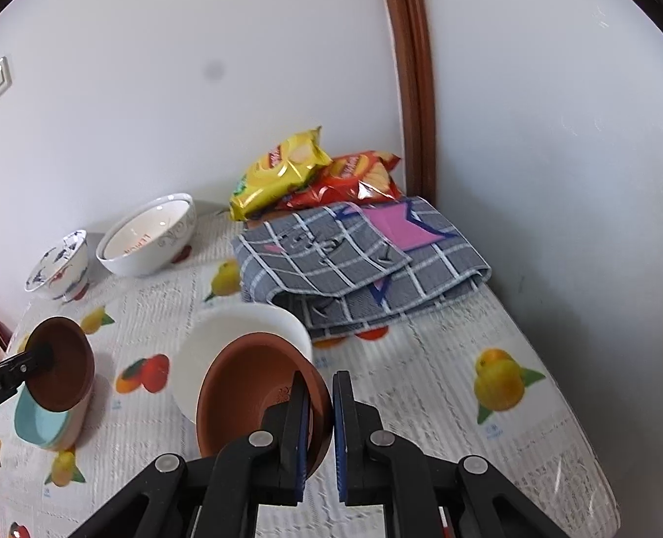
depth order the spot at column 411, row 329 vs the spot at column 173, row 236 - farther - The spot at column 173, row 236.
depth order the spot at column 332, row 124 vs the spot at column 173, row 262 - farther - The spot at column 332, row 124.
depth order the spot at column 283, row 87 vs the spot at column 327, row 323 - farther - The spot at column 283, row 87.
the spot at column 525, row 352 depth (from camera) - 248 mm.
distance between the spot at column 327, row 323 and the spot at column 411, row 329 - 86 mm.
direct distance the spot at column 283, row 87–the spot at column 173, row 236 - 329 mm.
